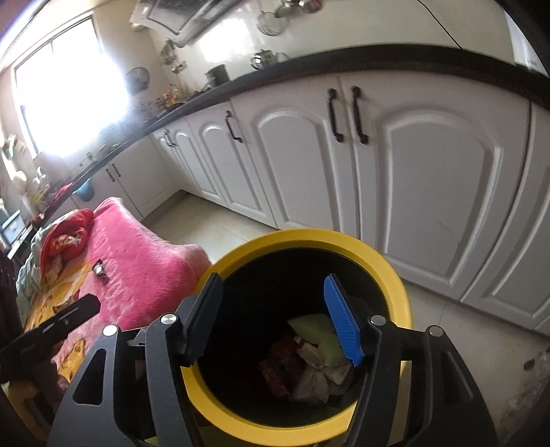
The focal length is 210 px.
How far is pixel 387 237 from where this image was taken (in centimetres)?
53.6

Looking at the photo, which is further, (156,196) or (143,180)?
(156,196)

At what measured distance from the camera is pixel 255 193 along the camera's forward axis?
890 millimetres

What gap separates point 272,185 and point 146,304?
62.7cm

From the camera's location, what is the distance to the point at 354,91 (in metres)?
0.333

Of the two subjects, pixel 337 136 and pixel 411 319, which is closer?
pixel 411 319

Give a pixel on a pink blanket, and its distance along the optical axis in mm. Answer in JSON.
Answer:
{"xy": [138, 272], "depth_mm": 269}

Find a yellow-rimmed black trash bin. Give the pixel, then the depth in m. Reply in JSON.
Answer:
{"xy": [395, 285], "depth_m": 0.190}

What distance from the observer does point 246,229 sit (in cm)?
117.7

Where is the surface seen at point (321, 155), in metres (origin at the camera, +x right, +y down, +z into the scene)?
(0.126, -0.186, 0.522)

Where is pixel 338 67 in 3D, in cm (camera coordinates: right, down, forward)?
(12.8, -31.1, 31.4)

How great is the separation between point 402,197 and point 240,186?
0.705 meters

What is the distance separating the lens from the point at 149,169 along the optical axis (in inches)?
59.31

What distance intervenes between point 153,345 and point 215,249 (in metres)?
1.131

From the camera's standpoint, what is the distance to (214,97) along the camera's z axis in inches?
24.23

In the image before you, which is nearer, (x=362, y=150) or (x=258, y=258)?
(x=258, y=258)

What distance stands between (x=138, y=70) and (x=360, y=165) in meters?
2.391

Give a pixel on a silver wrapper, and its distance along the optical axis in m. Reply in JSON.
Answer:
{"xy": [99, 269], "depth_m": 0.291}

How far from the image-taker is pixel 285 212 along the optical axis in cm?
83.3

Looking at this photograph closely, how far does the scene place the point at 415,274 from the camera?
1.740 feet
